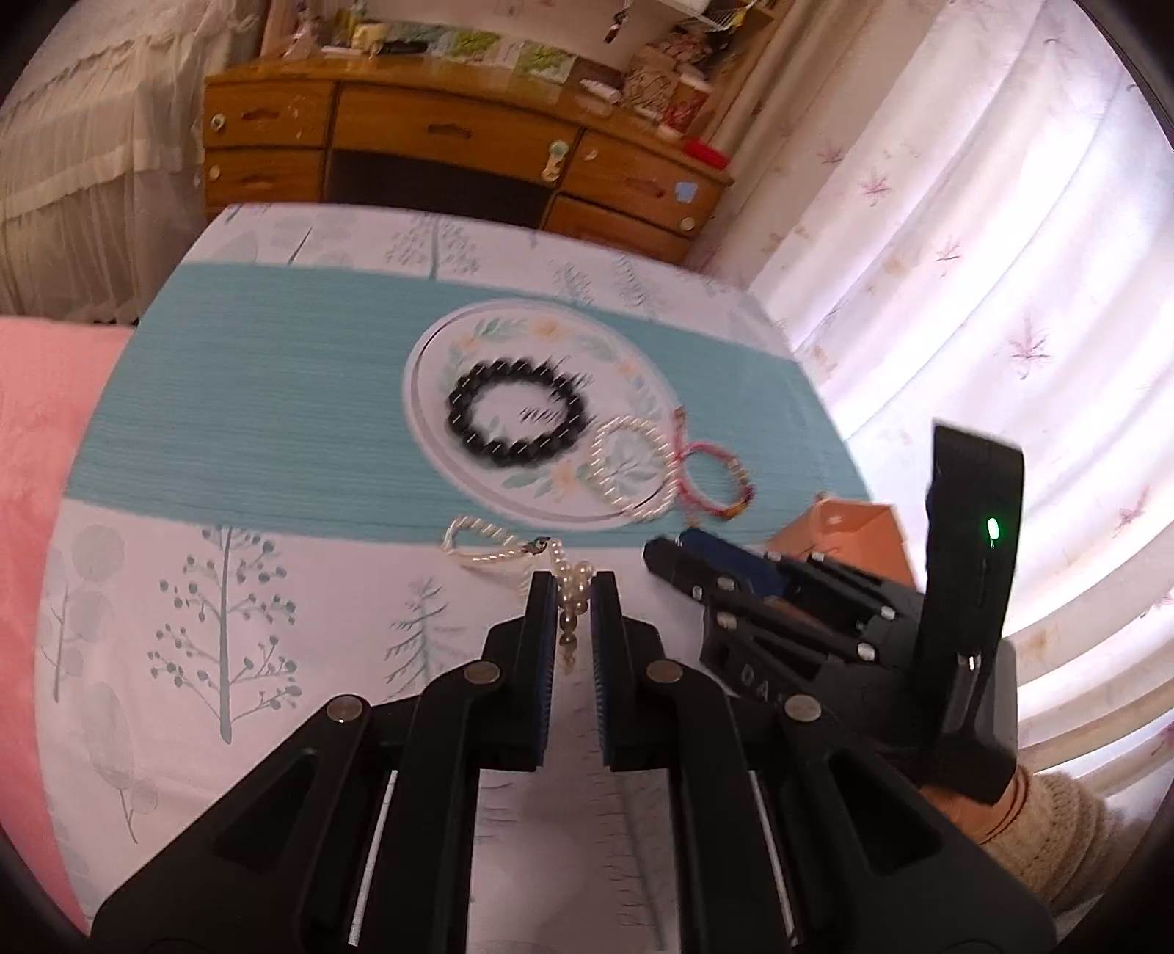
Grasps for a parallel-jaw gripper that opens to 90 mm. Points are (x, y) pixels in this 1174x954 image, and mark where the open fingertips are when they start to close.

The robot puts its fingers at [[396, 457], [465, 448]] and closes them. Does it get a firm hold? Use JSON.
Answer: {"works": false, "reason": "finger_hits_object"}

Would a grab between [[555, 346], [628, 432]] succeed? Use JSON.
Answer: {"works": false, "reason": "misses"}

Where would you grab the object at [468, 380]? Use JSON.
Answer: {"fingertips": [[459, 371], [511, 391]]}

